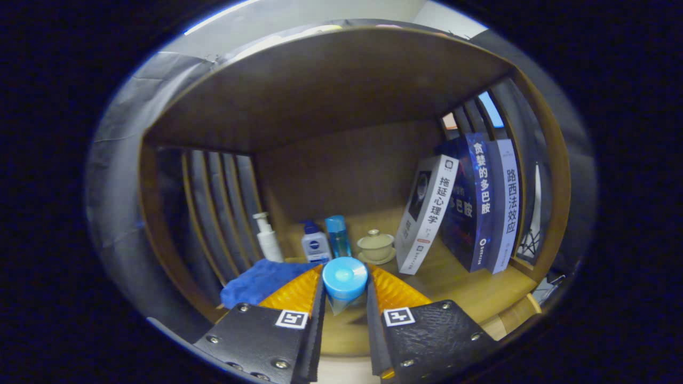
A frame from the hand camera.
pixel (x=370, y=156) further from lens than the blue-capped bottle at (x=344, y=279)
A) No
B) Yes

B

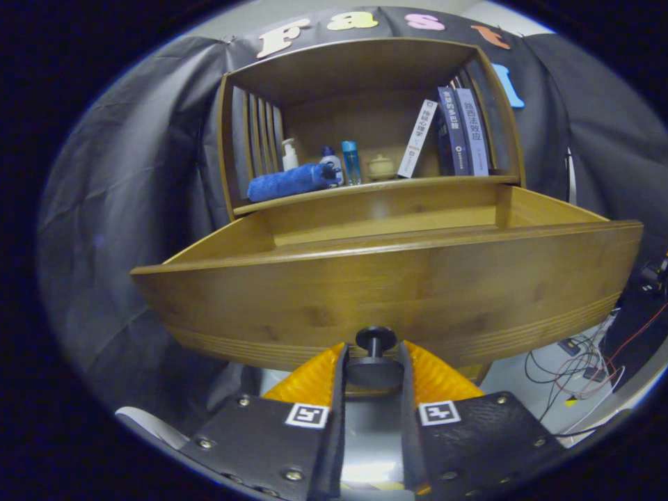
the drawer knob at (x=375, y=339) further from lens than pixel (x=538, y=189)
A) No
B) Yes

A

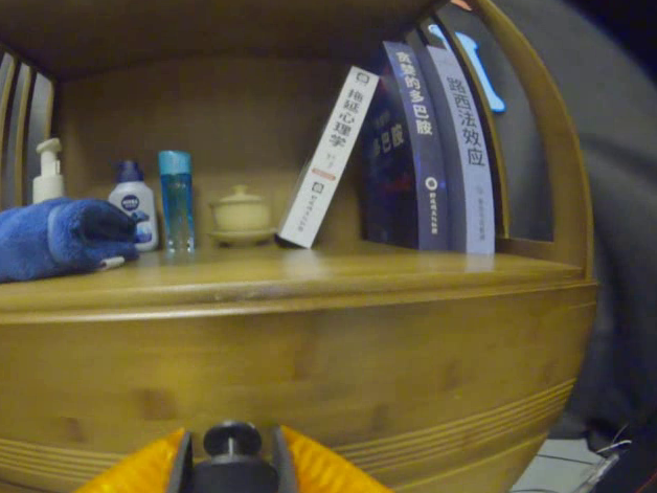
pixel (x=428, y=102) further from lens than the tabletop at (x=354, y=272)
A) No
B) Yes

B

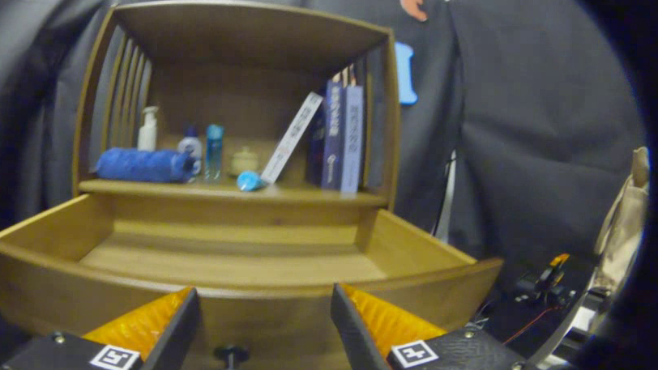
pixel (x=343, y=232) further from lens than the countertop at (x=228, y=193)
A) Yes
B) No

A

